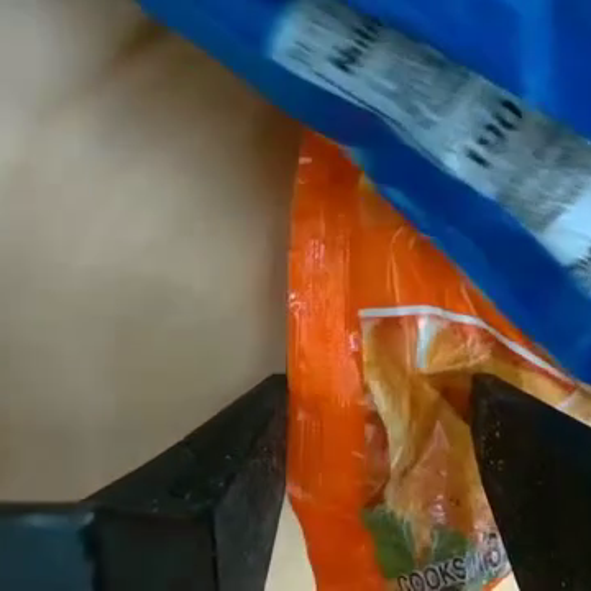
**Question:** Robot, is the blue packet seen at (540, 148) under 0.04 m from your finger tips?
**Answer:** no

